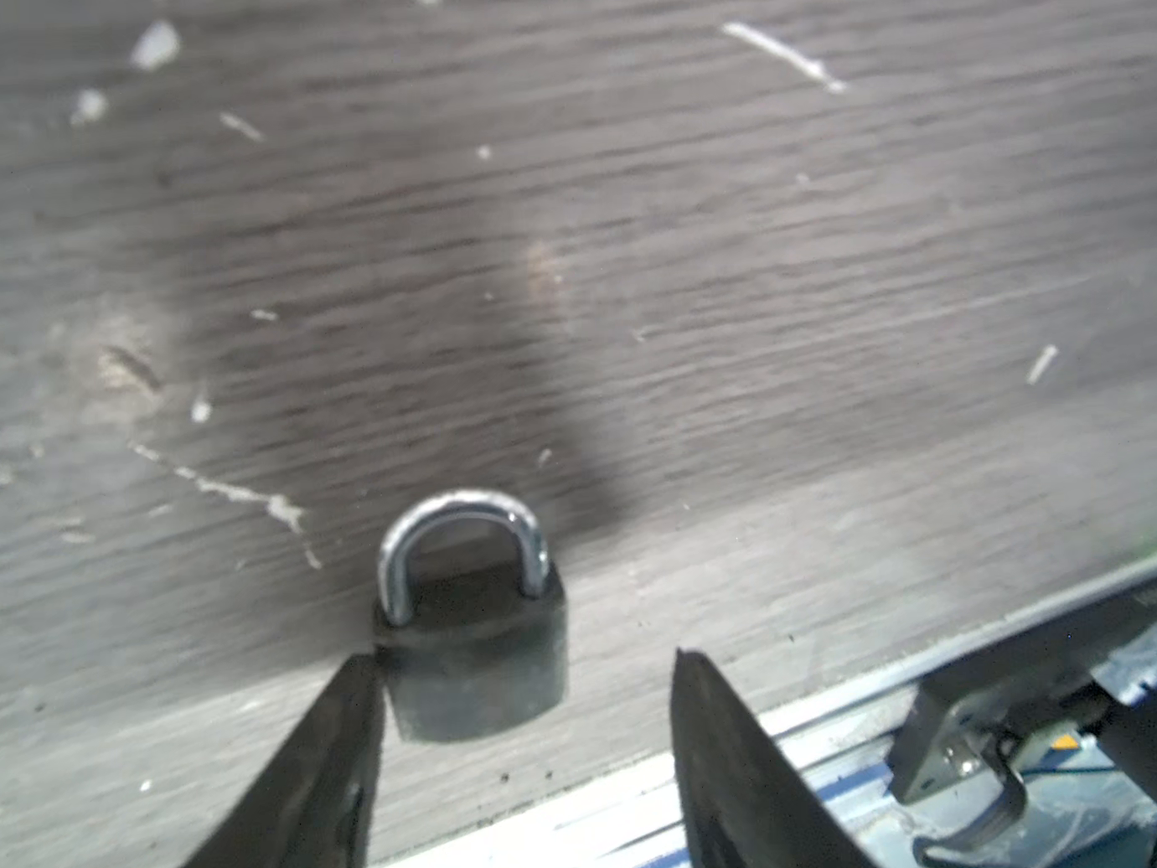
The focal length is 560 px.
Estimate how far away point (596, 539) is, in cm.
10.5
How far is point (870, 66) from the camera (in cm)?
7.6
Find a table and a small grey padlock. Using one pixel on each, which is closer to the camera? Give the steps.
Table: pixel (567, 194), depth ≈ 7.2 cm
Small grey padlock: pixel (474, 671), depth ≈ 9.3 cm
Comparison: 7.2 < 9.3
Closer: table
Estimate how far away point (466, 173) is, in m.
0.07
